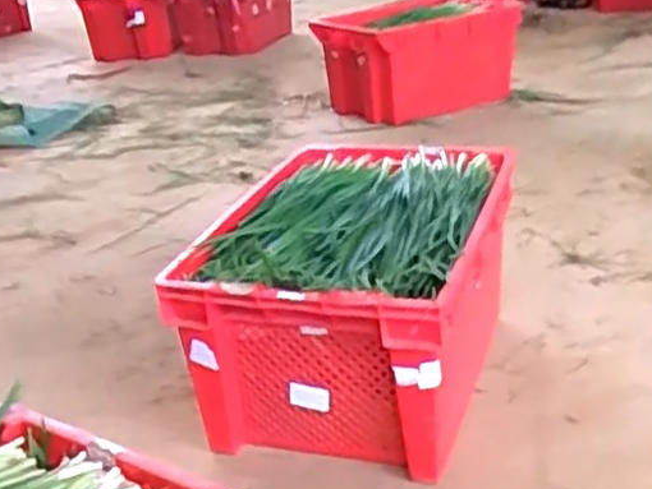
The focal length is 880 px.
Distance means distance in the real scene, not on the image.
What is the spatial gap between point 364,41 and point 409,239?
167.0cm

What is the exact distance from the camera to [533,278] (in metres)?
1.89

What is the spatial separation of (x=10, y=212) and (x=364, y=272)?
1.83 m

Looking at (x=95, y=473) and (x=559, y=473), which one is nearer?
(x=95, y=473)

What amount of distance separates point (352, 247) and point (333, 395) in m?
0.22

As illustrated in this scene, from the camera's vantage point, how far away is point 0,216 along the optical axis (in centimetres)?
274.0

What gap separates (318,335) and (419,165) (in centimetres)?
48.2

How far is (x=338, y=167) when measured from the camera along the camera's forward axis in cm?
162.5

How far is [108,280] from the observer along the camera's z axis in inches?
86.28

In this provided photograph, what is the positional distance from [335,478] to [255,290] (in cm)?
32.5

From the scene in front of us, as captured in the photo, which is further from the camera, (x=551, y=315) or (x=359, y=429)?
(x=551, y=315)

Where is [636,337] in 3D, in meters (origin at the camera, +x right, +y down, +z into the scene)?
(0.579, 0.175, 1.622)

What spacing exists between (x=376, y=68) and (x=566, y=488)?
6.339 feet

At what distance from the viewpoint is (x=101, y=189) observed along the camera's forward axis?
276.9cm

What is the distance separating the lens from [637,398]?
1437 millimetres

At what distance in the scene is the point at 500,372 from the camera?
1.58 m

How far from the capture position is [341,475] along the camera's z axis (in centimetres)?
130.4

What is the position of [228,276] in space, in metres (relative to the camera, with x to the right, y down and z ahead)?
(-0.134, 0.045, 1.216)

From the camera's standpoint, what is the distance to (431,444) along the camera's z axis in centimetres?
125.8

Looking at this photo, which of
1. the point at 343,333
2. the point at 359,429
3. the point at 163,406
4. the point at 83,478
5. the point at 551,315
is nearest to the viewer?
the point at 83,478

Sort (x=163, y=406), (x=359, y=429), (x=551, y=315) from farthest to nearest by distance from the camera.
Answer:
(x=551, y=315)
(x=163, y=406)
(x=359, y=429)

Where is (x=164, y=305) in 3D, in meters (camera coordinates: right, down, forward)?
(-0.231, 0.089, 1.264)

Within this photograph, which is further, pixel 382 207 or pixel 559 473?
pixel 382 207
